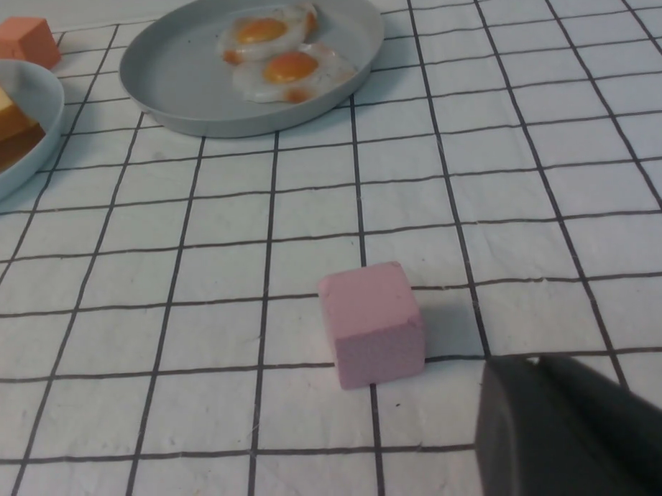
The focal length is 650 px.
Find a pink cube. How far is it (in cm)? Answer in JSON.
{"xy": [371, 324], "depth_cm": 24.7}
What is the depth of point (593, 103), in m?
0.380
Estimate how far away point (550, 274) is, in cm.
29.7
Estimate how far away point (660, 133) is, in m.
0.353
